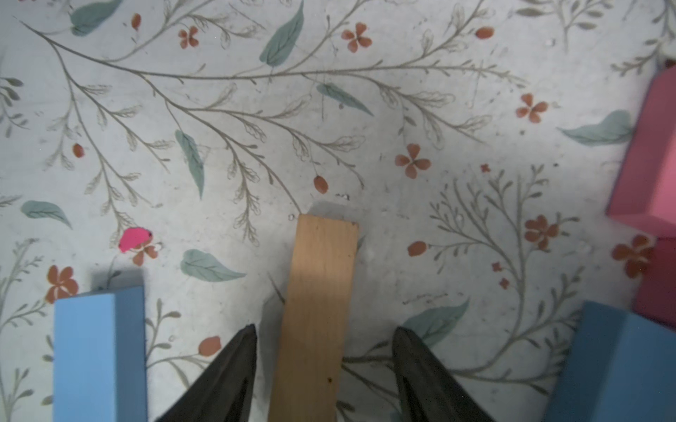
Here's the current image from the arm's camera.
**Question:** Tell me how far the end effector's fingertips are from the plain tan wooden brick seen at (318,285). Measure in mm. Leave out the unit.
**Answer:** 25

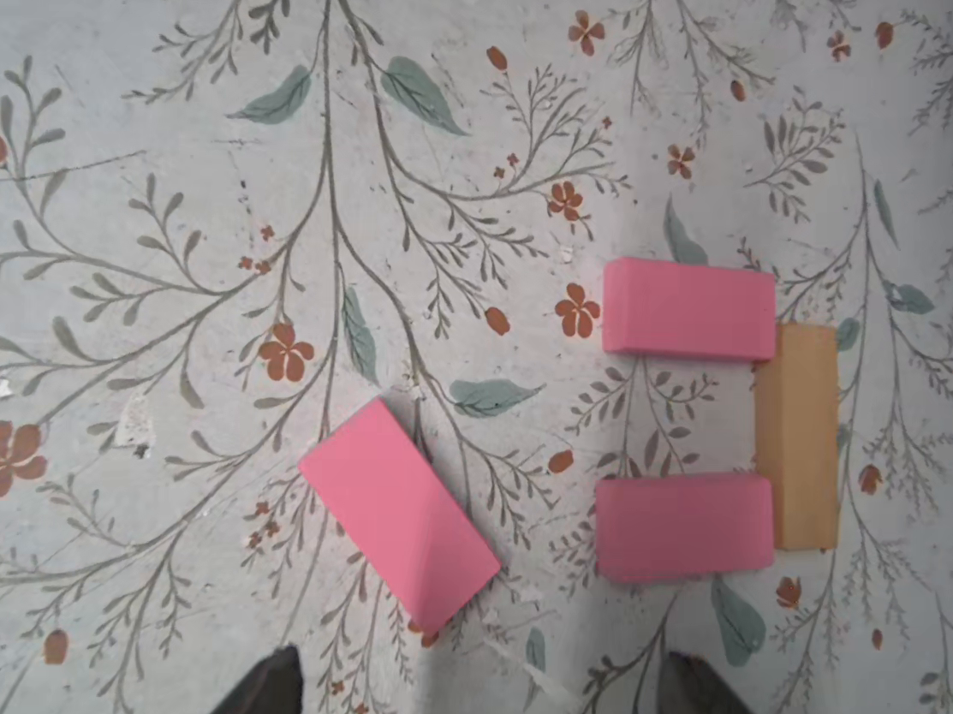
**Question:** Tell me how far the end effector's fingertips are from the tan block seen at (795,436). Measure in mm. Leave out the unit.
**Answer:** 158

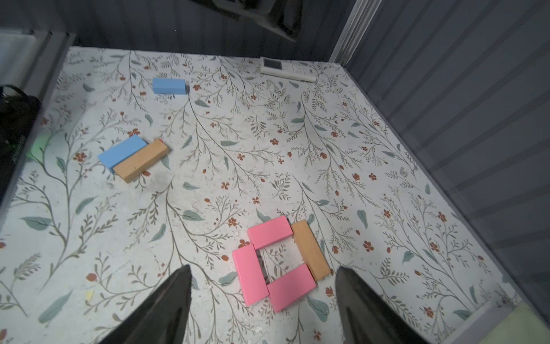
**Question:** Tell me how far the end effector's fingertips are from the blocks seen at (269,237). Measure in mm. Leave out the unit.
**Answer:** 181

